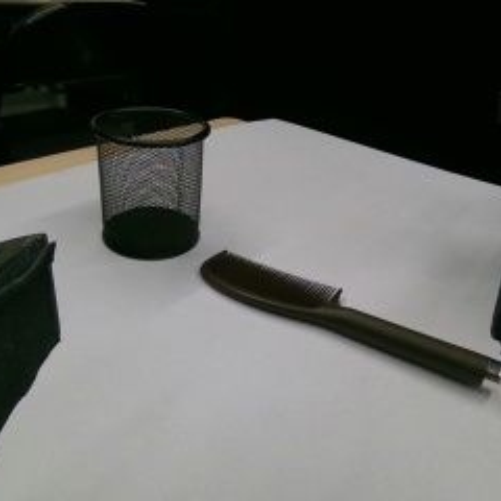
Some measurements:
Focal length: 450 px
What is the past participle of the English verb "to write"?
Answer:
Written
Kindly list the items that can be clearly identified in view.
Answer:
Comb, mesh cup, white surface
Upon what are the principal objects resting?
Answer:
They are resting on a white covering.
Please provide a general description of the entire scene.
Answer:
A dark comb with a long handle and an empty black mesh cup are on a white surface. Dark objects are partly visible at the left and right edges. The background is mostly dark.
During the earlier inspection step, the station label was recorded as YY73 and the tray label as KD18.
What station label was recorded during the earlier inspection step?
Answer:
YY73
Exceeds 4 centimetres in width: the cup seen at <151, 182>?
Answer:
Yes.
